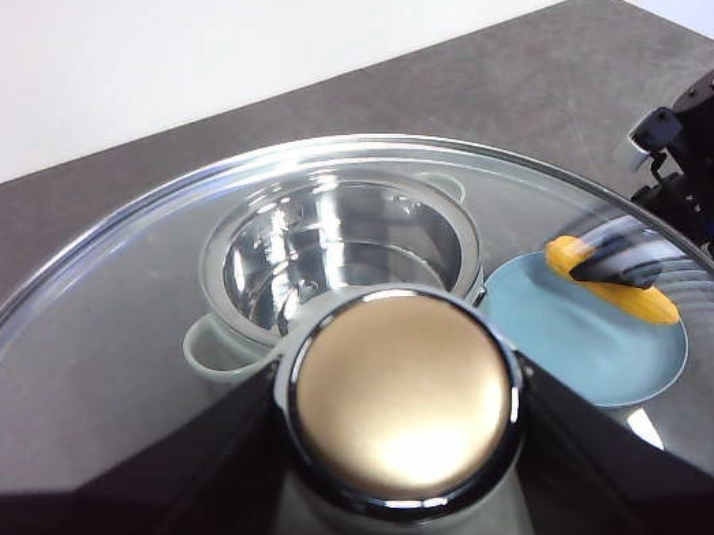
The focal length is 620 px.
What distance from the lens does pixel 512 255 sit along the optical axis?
2.017ft

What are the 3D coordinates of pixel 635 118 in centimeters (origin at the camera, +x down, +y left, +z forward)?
(-21.3, -39.5, 85.3)

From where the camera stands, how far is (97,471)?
0.481 metres

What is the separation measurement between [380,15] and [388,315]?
0.964 metres

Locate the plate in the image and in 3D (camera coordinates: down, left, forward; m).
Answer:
(554, 329), at (0.060, -0.191, 0.590)

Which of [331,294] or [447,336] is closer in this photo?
[447,336]

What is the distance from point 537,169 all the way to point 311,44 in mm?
825

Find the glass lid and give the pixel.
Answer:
(130, 314)

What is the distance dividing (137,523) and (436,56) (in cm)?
104.0

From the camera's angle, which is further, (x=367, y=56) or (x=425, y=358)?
(x=367, y=56)

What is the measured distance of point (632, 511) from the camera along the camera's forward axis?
7.3 cm

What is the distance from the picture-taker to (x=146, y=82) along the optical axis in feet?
2.856

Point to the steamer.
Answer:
(341, 249)

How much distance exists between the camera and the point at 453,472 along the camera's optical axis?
0.093 meters

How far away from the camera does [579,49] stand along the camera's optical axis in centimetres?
100.4

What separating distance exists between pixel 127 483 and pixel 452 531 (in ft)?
0.184

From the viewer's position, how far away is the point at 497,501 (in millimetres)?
122

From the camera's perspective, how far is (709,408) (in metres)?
0.523

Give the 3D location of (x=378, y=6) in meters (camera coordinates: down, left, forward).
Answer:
(-0.414, -0.035, 0.969)

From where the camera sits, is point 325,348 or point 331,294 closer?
point 325,348
